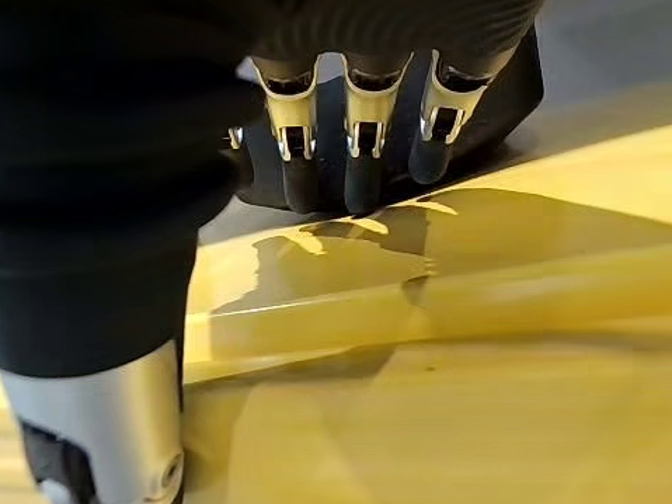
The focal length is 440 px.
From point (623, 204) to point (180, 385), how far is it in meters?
0.090

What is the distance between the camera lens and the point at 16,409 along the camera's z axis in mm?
67

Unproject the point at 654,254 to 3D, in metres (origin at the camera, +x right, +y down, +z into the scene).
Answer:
(0.045, 0.000, 0.062)

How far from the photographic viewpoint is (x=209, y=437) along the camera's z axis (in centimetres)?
8.7

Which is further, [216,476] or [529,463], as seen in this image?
[216,476]

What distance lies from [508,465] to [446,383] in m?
0.014

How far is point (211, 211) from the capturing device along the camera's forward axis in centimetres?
6.0

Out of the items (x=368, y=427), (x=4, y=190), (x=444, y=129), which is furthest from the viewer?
(x=444, y=129)

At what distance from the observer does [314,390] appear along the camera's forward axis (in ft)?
0.249

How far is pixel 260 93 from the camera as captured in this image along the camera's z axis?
6.2 centimetres

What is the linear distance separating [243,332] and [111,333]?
3.3 cm

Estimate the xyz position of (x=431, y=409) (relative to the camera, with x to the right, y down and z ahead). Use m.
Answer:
(0.015, 0.025, 0.069)

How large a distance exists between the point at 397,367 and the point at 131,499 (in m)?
0.051

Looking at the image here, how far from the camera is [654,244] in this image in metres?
0.063

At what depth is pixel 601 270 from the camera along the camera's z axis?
0.064 metres

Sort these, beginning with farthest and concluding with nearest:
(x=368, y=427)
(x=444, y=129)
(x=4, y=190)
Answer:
(x=444, y=129), (x=368, y=427), (x=4, y=190)

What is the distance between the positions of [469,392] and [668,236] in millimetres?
37

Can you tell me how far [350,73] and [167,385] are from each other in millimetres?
100

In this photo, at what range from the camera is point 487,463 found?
0.215 feet

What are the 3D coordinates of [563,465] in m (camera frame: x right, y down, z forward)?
(0.032, 0.030, 0.061)

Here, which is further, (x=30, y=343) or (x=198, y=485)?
(x=198, y=485)

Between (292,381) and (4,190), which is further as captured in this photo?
(292,381)

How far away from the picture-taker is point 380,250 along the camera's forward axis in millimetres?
108
